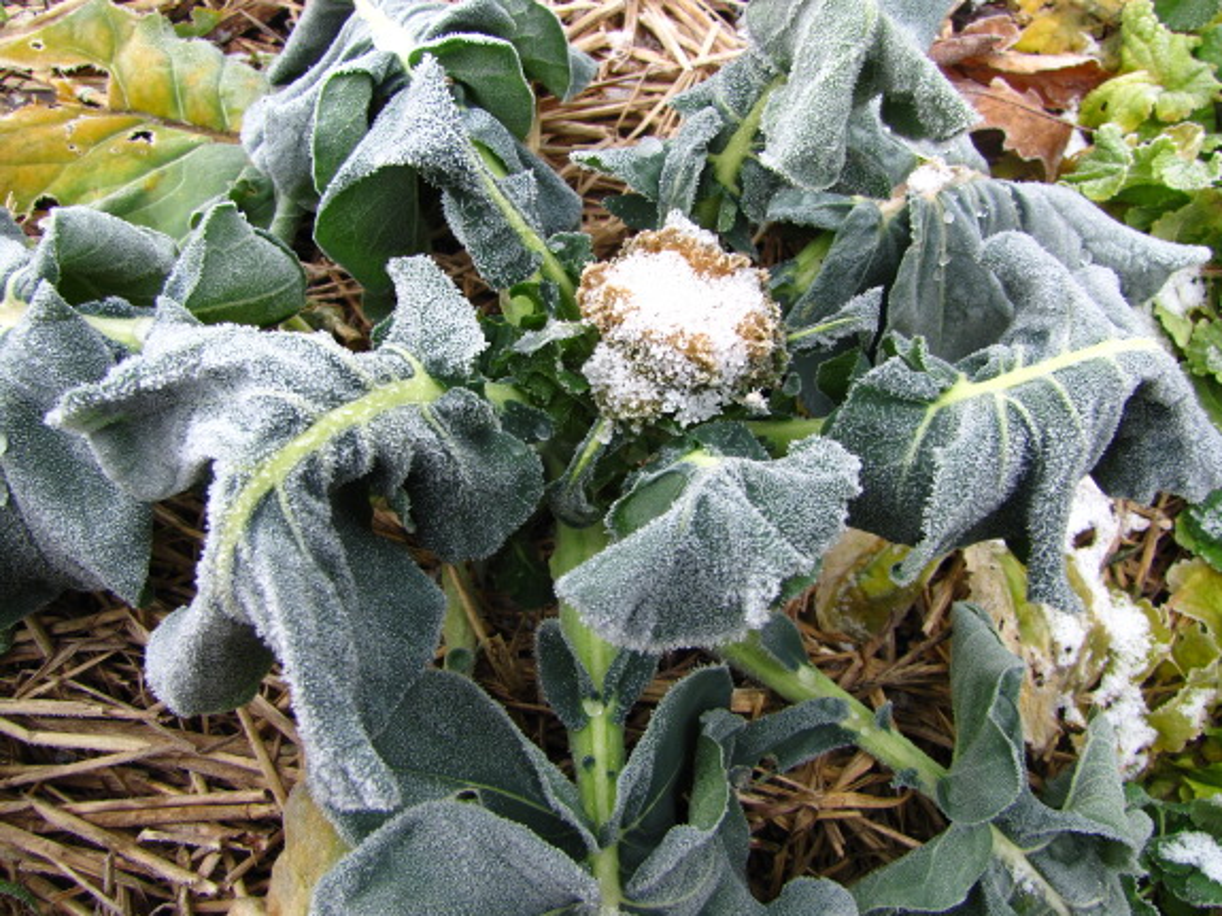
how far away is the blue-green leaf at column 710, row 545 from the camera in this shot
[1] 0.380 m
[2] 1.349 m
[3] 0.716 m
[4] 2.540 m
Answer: 3
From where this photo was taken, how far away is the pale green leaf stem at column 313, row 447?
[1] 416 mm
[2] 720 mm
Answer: 2
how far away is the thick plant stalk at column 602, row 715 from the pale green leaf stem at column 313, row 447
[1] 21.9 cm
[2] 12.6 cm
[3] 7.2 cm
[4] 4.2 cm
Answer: 1
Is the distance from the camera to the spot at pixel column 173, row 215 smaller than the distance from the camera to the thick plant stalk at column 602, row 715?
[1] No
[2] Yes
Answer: 1
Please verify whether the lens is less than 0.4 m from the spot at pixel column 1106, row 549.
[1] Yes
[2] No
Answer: 2
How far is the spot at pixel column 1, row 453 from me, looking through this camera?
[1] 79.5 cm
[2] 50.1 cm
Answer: 1
